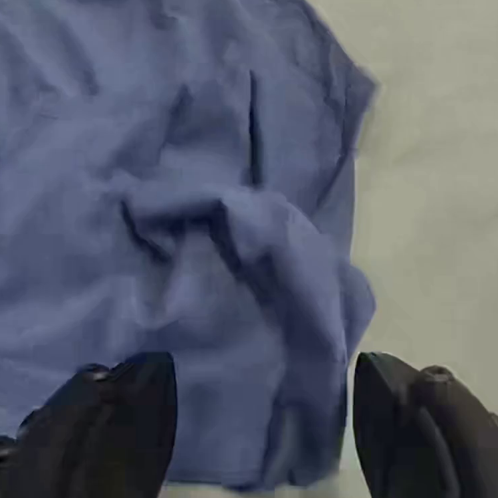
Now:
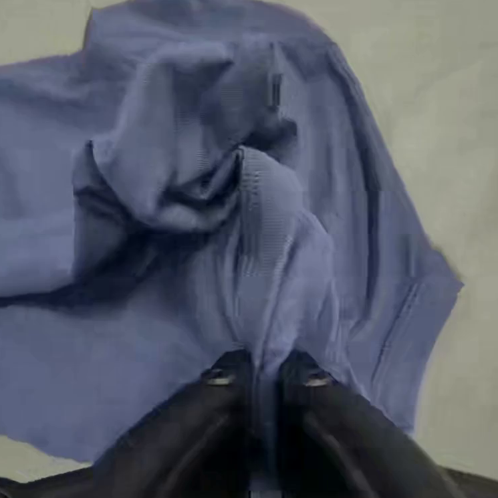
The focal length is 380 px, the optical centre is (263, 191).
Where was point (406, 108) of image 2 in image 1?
[340, 35]
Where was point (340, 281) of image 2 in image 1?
[295, 82]
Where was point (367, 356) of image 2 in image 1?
[310, 116]
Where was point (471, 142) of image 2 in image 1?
[380, 57]
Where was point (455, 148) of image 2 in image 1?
[369, 57]
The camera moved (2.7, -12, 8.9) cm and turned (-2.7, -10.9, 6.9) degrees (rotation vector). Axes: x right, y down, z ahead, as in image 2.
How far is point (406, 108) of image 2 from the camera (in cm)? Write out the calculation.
Match in image 1: (340, 35)
Lens distortion: too large to triangulate
Estimated depth ≈ 21.5 cm
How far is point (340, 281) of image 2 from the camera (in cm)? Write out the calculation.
Match in image 1: (295, 82)
Lens distortion: small
With the camera's turn undone = (295, 82) rotated by (2.7, 10.9, -6.9) degrees = (355, 51)
Disparity in y = 51 - 281 = -230 px
Pixels from centre = 51 - 191 = -140 px
Depth = (focal length × move down - pixels from centre × move ahead) / disparity = (380 × (-12) - (-140) × 8.9) / (-230) = (-4560 - (-1246)) / (-230) = -3314 / (-230) = 14.4 cm
